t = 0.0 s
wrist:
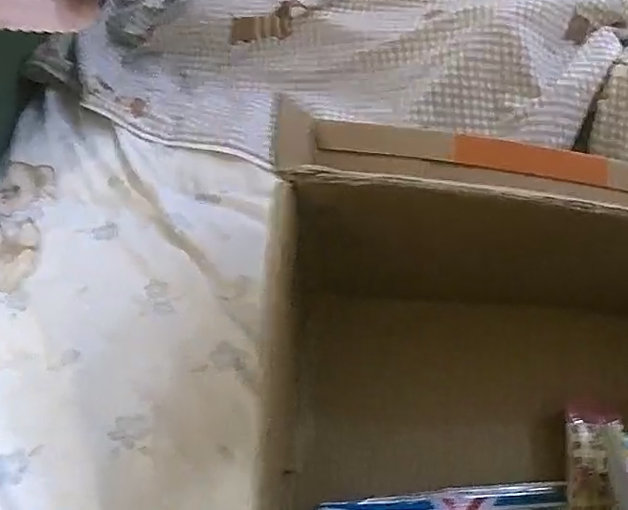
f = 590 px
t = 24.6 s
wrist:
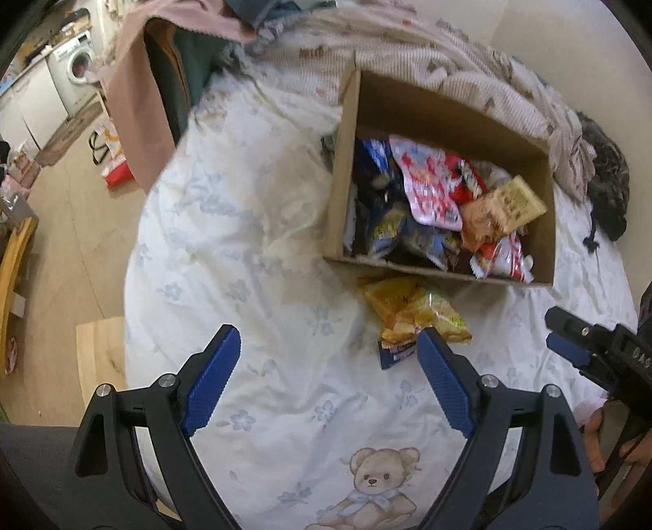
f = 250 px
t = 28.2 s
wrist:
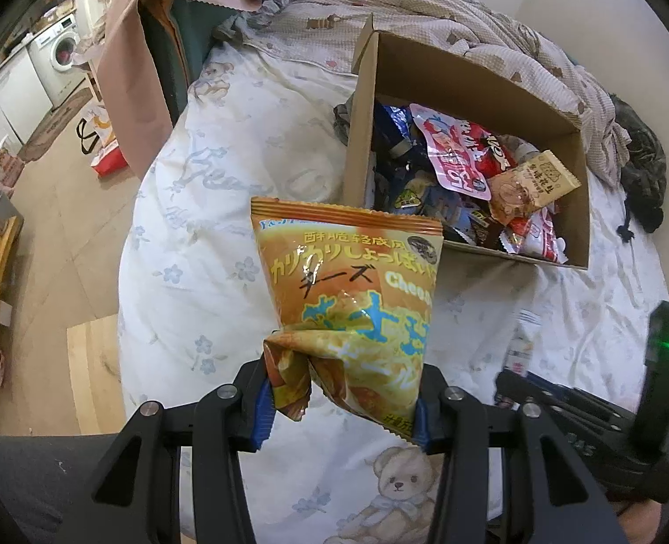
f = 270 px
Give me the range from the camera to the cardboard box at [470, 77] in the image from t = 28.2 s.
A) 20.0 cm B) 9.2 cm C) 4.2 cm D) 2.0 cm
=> A
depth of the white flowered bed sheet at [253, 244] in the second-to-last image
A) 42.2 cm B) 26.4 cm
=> B
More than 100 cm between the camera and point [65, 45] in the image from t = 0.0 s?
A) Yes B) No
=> B
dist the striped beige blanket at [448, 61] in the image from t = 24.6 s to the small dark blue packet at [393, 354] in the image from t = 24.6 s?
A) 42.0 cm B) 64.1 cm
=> B
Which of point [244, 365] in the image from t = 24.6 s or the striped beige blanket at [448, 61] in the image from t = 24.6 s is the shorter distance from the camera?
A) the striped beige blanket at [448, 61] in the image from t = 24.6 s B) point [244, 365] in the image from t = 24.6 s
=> B
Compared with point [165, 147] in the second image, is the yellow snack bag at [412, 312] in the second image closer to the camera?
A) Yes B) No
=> A
